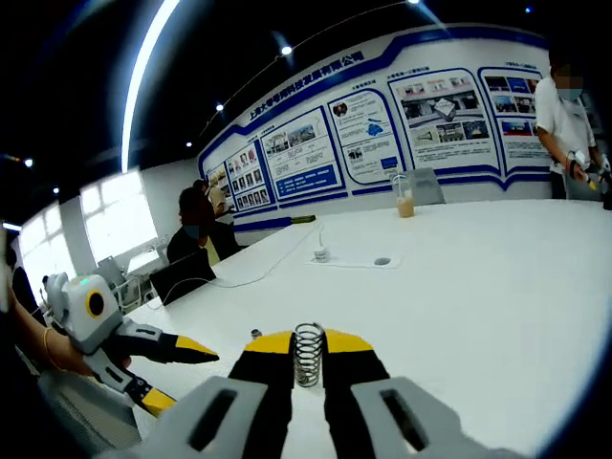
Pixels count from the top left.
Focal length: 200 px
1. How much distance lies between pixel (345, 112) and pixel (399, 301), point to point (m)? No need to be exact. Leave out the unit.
2.2
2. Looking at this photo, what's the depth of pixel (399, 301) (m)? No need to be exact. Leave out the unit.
0.3
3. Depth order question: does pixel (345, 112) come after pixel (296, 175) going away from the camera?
no
